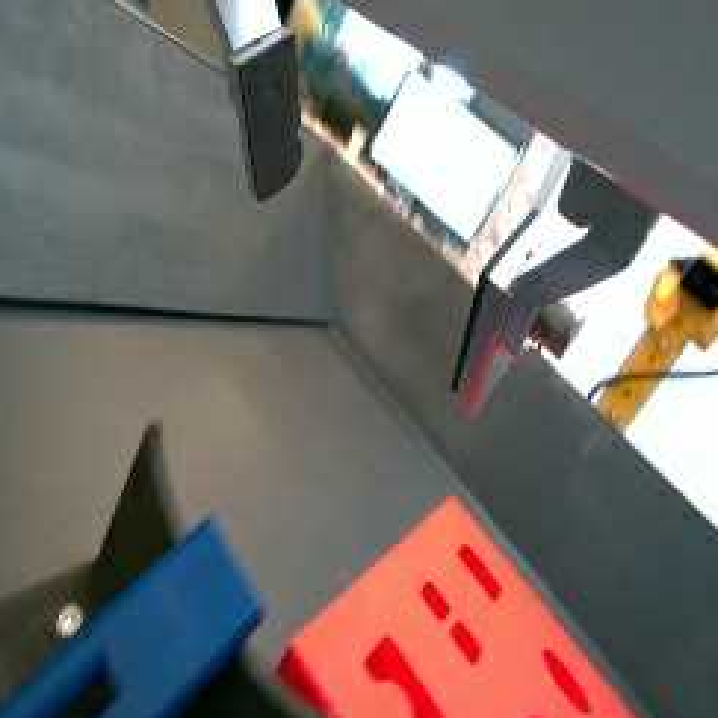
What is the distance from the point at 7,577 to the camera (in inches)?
7.89

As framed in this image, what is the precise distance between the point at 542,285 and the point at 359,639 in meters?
0.18

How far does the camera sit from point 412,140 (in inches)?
100.04

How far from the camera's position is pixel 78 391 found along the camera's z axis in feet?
0.96

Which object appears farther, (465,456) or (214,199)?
(465,456)

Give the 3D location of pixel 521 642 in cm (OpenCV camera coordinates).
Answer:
(11.1, 14.6, 31.8)

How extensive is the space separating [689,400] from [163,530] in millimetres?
1263

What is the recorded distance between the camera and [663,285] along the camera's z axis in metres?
0.53

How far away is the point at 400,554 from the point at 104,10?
41.1cm

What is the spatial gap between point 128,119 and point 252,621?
358mm

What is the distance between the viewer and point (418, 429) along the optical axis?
1.926ft

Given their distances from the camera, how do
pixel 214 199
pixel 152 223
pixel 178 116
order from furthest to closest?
1. pixel 214 199
2. pixel 178 116
3. pixel 152 223

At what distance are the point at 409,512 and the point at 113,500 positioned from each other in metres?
0.27

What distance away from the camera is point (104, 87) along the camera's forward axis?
37.5 cm

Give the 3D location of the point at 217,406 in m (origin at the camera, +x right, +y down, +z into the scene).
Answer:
(-0.116, 0.029, 0.374)

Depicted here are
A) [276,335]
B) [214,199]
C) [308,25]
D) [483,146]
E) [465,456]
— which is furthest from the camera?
[308,25]

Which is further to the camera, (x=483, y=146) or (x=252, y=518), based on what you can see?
(x=483, y=146)

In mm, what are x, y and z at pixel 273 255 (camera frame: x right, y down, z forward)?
(-102, -93, 546)

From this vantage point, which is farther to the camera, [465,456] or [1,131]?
[465,456]

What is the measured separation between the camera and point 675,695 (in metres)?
0.46

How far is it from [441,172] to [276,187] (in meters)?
2.43

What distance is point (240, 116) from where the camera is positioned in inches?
5.64

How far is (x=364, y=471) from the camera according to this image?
0.45 metres
